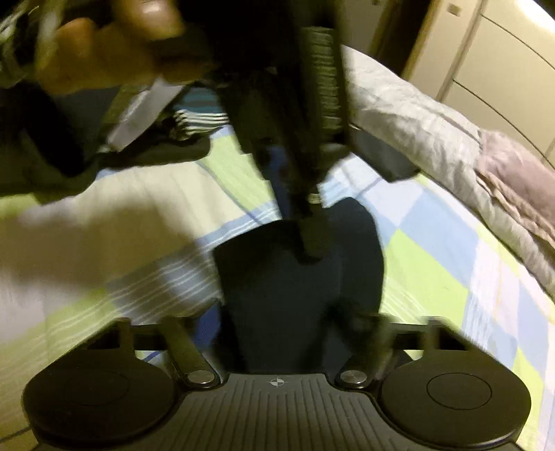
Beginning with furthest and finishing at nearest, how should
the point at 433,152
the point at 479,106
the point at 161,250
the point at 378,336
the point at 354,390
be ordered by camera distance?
the point at 479,106 > the point at 433,152 > the point at 161,250 > the point at 378,336 > the point at 354,390

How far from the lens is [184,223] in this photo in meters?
0.20

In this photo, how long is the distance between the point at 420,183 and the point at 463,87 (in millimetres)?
1433

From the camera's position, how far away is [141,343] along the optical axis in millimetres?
73

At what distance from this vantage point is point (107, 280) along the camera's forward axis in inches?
5.97

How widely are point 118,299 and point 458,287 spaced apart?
333 mm

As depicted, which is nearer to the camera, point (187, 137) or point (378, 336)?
point (378, 336)

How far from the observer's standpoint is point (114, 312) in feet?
0.46

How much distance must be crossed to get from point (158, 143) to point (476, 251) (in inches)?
18.51

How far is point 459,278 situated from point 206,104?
421mm

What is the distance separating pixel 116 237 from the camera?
17.6 cm

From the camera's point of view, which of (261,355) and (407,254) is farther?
(407,254)

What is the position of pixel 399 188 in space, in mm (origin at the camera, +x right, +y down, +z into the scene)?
(180, -79, 351)

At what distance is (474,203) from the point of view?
0.39 metres

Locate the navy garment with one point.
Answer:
[298,288]

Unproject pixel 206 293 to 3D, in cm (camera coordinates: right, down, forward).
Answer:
(-5.0, 3.6, 16.9)

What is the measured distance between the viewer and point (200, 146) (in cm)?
28.1

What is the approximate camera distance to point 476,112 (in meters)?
1.10
